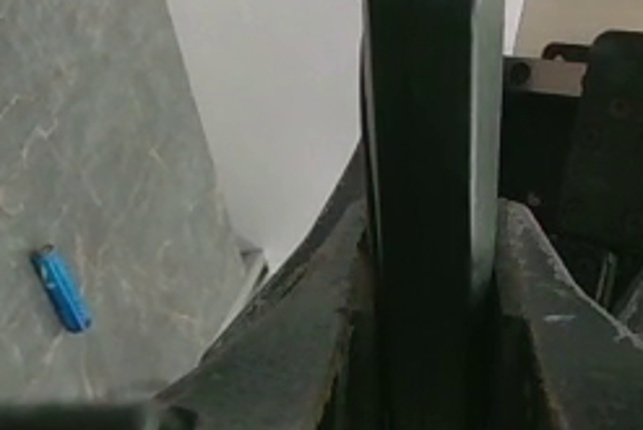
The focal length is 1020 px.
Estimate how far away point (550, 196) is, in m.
0.249
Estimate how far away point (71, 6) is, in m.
0.544
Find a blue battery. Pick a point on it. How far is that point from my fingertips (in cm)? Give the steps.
Where the fingertips would meet: pixel (440, 232), depth ≈ 14.9 cm
Blue battery: pixel (55, 277), depth ≈ 44.4 cm
Forward = object depth - fingertip depth = 44.4 - 14.9 = 29.5 cm
Right of the fingertips ≈ -17.3 cm
Down from the fingertips ≈ 5.9 cm
Distance = √(forward² + right² + down²) = √(29.5² + (-17.3)² + 5.9²) = 34.7 cm
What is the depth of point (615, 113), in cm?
23.8
